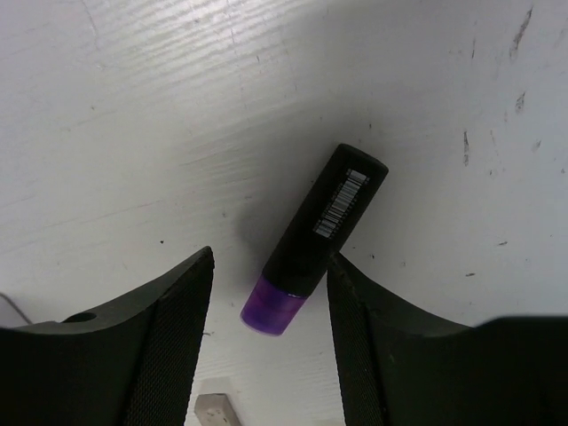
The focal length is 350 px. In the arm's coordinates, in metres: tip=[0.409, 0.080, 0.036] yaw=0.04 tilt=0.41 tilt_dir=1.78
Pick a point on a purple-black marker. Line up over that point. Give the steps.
Purple-black marker: pixel (319, 231)
Spot straight below the gripper: (275, 227)
Error right in the image: about 0.021 m
Error up in the image: about 0.007 m
Image right, in the arm's axes = (cos(yaw), sin(yaw)) = (cos(0.04), sin(0.04)) = (0.999, 0.040)
Image up, in the arm's axes = (-sin(yaw), cos(yaw)) = (-0.040, 0.999)
Move = error right * image right + error up * image up = 0.021 * (0.999, 0.040) + 0.007 * (-0.040, 0.999) = (0.021, 0.008) m
Goal = tip + move = (0.409, 0.080) + (0.021, 0.008) = (0.430, 0.088) m
Length of the move = sqrt(0.021^2 + 0.008^2) = 0.022 m
Lined up before the move (within 0.02 m)? 0.022 >= 0.02, so no
